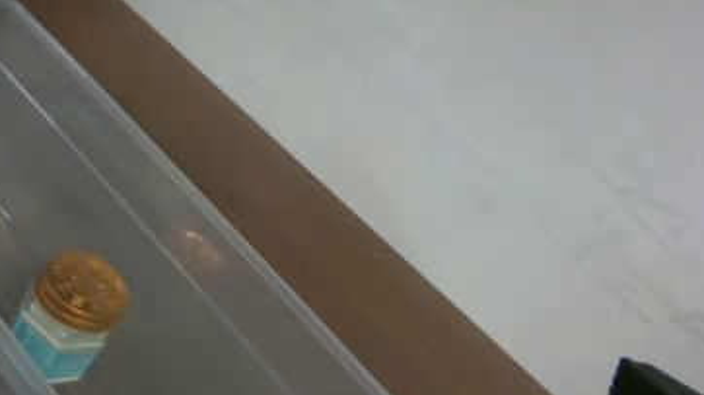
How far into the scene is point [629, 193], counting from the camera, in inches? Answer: 23.4 inches.
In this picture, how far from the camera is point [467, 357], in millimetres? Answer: 590 millimetres.
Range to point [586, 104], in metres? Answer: 0.590 metres.
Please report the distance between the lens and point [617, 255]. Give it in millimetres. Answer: 606 millimetres.
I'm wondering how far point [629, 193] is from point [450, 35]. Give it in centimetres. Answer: 21.2 centimetres.
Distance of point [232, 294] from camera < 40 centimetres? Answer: Yes.
